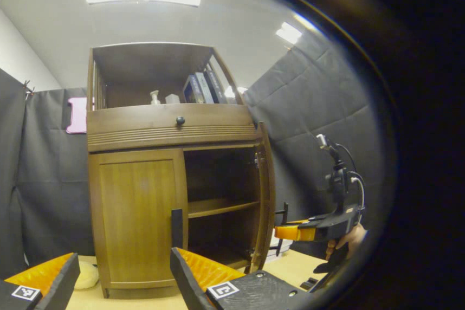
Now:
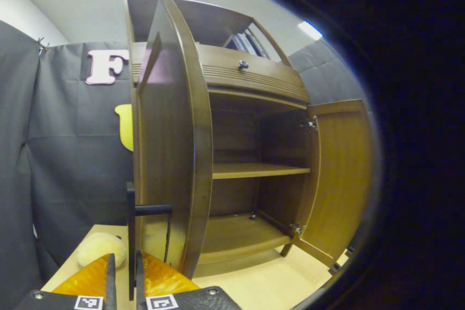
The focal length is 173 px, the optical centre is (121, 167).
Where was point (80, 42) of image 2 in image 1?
[63, 87]
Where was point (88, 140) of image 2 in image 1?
[69, 184]
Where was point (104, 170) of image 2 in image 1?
[83, 211]
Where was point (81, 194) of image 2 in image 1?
[64, 232]
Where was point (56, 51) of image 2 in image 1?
[40, 97]
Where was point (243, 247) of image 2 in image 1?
hidden
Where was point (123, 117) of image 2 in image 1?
hidden
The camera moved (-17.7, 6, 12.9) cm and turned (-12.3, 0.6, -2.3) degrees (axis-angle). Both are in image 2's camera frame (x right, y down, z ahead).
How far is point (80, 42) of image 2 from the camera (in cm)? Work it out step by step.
In image 1: (63, 87)
Lens distortion: too large to triangulate
Depth by eye ≈ 107.4 cm
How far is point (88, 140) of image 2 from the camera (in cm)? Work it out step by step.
In image 1: (69, 184)
Lens distortion: too large to triangulate
Depth by eye ≈ 103.8 cm
